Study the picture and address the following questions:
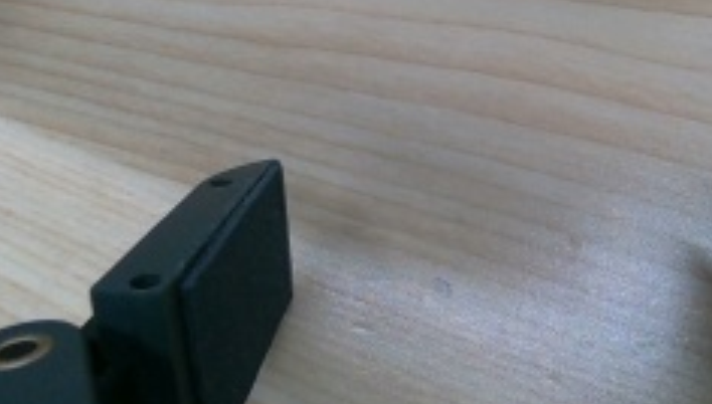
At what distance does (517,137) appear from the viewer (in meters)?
0.113

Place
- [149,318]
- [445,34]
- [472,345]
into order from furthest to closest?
[445,34], [472,345], [149,318]

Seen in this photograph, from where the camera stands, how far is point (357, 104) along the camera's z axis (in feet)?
0.398

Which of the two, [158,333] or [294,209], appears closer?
[158,333]

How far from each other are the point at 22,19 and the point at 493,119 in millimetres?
97

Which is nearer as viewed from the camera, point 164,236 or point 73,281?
point 164,236

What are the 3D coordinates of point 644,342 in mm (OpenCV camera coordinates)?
(43, 21, 94)

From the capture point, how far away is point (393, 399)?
97 millimetres

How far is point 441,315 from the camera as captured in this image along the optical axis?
10.1cm

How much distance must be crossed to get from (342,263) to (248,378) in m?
0.032

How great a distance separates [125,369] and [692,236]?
0.084 m

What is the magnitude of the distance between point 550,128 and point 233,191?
0.060 metres

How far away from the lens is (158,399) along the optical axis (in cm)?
6.5

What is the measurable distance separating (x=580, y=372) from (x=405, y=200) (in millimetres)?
39

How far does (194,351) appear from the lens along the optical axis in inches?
2.57

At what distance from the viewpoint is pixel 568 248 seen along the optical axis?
0.337ft

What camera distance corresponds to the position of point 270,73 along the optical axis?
0.127 m

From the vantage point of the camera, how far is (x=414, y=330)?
0.331 ft

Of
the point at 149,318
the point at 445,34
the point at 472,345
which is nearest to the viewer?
the point at 149,318

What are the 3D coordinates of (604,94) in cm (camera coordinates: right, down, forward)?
(4.6, -2.0, 11.5)

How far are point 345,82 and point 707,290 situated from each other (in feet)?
0.239

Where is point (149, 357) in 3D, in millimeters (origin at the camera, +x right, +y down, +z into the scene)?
(-19, 14, 64)

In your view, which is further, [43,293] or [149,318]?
[43,293]
